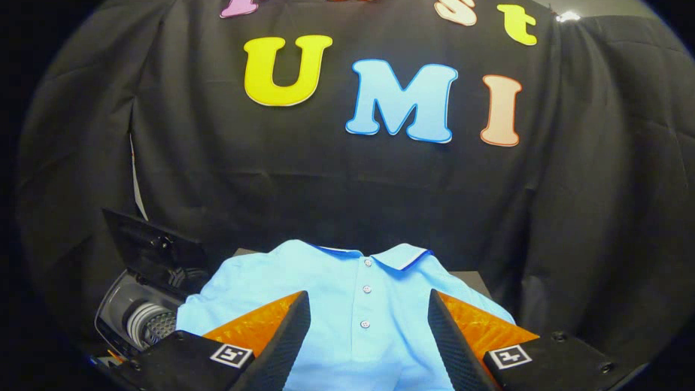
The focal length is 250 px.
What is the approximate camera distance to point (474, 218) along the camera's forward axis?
864mm

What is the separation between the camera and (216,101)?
0.757 metres

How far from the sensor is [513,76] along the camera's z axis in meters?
0.634

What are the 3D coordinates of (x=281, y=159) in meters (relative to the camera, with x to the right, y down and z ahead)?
(-0.236, -0.148, 0.851)

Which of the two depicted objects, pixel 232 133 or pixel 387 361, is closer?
pixel 387 361

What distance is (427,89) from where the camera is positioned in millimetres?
716

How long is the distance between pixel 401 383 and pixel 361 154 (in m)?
0.758

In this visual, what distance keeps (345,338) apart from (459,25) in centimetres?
101.4

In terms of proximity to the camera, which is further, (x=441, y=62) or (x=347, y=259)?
(x=441, y=62)

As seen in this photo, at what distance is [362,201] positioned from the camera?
886 millimetres

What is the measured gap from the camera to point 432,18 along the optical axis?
0.604 metres

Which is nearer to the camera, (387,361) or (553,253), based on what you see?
(387,361)

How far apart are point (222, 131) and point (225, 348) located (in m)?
0.905

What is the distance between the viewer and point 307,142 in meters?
0.832

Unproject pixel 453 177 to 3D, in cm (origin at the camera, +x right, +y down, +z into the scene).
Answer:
(37.1, -7.3, 81.4)

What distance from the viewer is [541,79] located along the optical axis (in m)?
0.603

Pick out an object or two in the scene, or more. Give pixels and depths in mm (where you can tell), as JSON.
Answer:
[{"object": "light blue polo shirt", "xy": [355, 324], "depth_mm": 218}, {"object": "washer", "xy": [141, 313]}, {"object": "black cloth wall", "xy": [355, 196], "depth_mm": 881}]

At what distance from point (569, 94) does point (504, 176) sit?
0.470 metres
